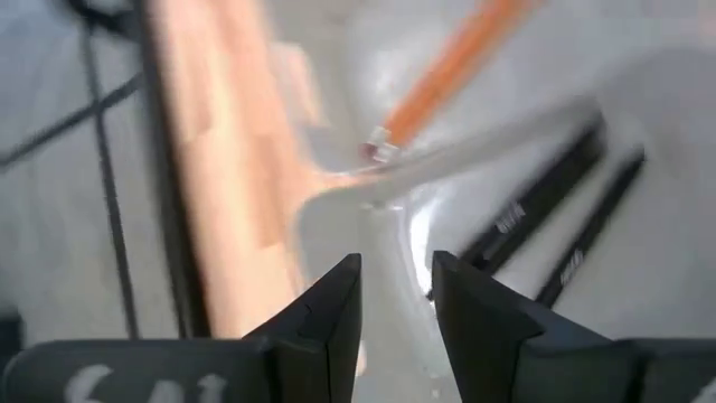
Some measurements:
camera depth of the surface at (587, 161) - 20.0 centimeters
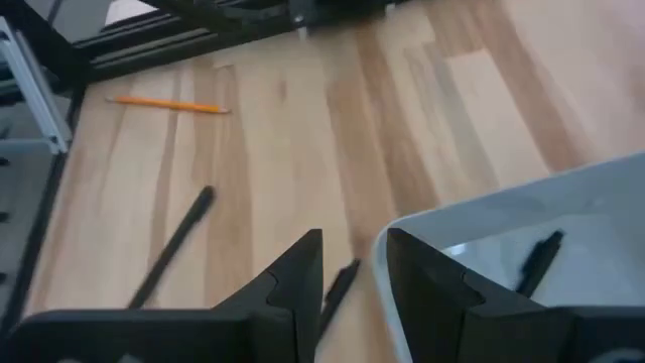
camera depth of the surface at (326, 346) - 24.8 centimeters
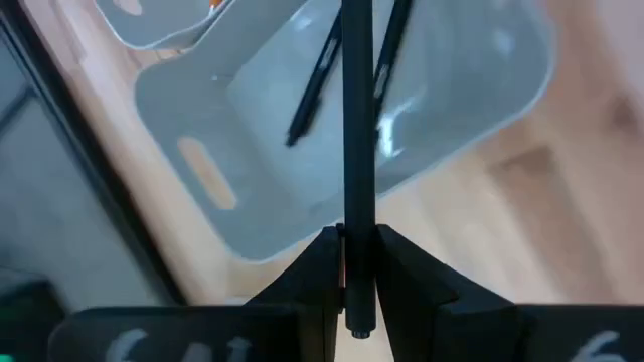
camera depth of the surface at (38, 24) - 33.6 centimeters
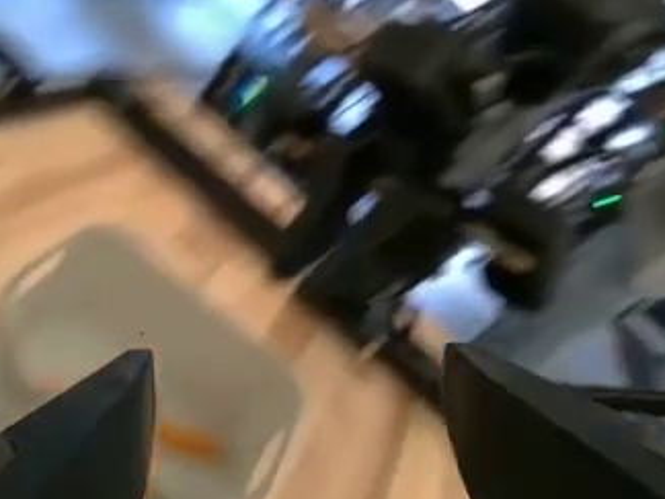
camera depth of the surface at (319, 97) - 39.2 centimeters
